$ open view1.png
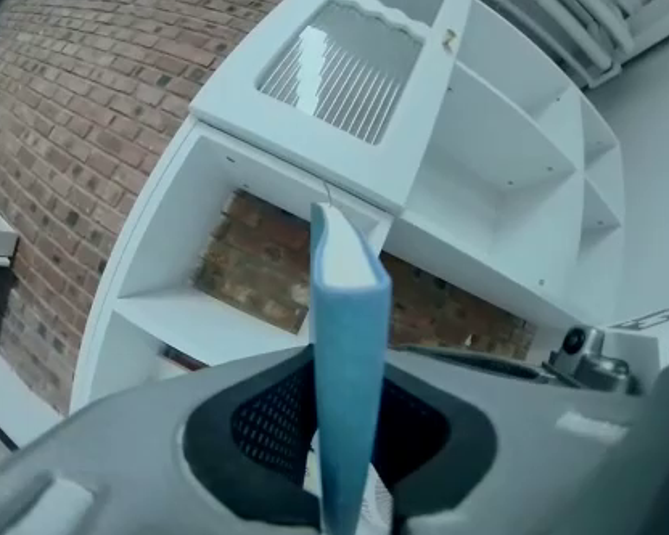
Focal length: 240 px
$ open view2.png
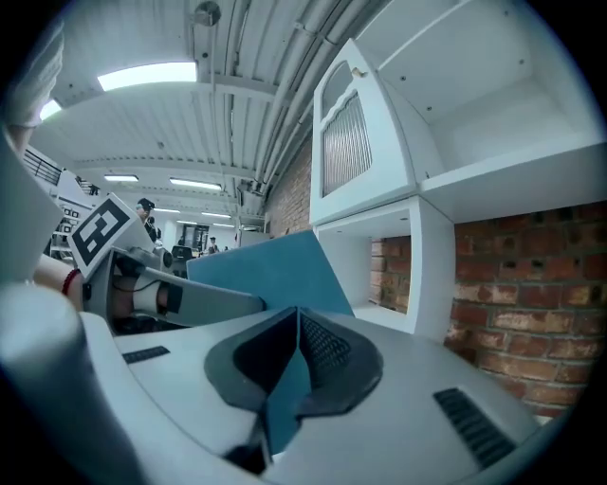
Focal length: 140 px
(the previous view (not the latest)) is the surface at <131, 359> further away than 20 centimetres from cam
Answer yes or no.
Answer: Yes
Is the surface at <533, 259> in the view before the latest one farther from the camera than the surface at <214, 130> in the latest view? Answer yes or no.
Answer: No
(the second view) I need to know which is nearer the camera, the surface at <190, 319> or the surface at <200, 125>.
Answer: surface at <190, 319>
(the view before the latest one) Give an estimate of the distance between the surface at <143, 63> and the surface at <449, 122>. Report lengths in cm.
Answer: 91.0
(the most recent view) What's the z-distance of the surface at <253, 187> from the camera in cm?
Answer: 288.5
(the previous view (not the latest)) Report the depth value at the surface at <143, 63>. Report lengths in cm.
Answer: 47.1
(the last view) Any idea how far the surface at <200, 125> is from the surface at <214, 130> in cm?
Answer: 23.4
